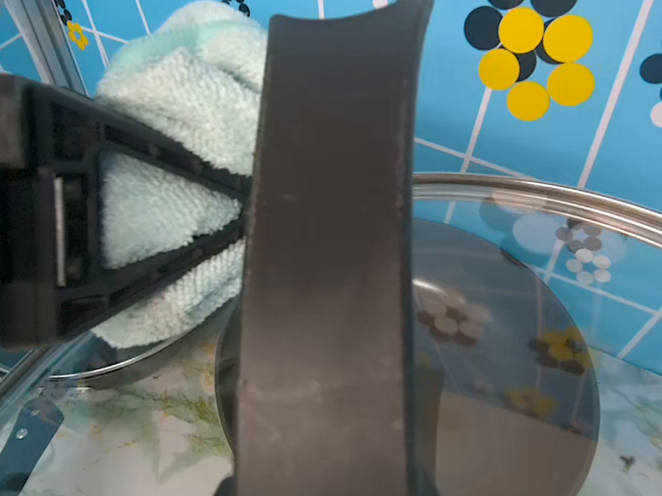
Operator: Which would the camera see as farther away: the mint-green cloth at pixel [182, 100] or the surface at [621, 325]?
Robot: The surface at [621, 325].
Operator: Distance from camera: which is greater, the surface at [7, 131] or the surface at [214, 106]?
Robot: The surface at [214, 106].
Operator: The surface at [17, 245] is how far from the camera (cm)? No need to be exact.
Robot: 12 cm.
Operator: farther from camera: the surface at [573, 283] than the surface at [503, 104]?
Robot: Yes.
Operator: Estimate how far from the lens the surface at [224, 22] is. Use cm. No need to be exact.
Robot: 18 cm.
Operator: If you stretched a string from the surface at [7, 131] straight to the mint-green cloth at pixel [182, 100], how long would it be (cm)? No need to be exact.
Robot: 5 cm.
